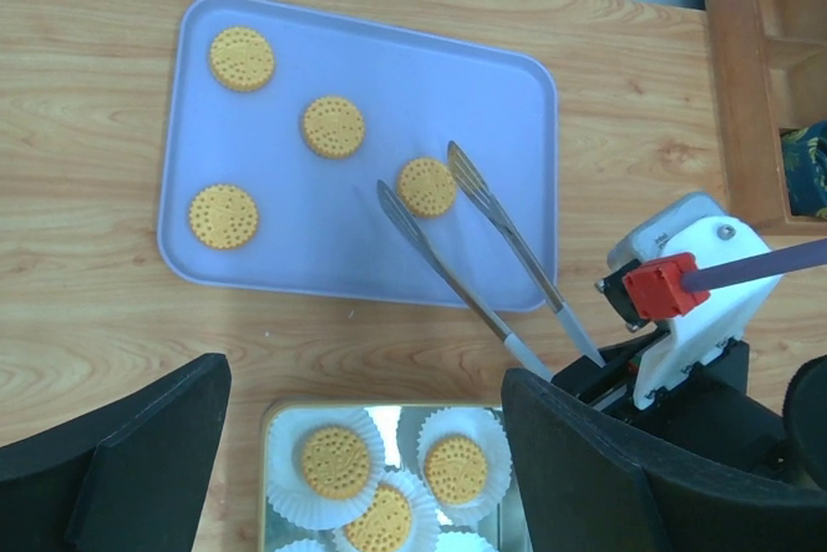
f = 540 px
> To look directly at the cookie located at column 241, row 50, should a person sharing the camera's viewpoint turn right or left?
left
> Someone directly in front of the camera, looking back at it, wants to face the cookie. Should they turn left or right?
right
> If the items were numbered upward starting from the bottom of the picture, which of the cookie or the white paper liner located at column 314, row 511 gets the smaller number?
the white paper liner
